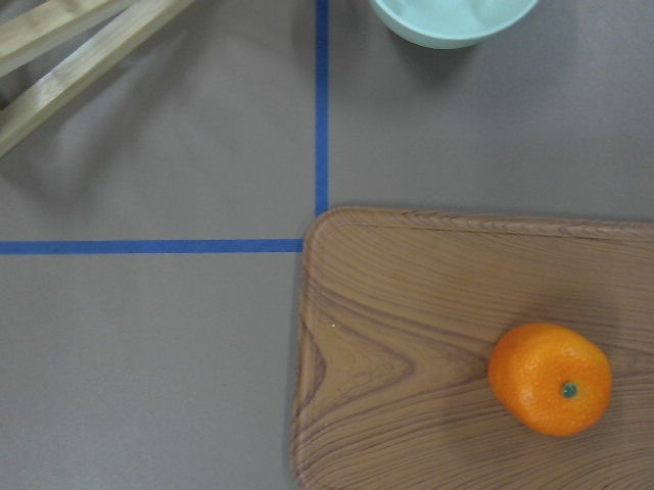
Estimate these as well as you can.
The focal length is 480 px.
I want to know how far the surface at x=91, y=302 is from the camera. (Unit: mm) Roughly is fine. 355
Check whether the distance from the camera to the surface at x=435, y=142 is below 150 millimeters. no
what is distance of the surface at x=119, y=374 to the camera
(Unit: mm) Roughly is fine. 353
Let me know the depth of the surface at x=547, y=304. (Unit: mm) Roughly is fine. 351
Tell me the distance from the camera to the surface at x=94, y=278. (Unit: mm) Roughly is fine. 356
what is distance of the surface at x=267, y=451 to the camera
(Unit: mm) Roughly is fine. 352
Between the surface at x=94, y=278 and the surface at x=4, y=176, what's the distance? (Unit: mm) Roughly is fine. 104
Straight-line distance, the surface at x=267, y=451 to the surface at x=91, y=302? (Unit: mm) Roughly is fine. 172
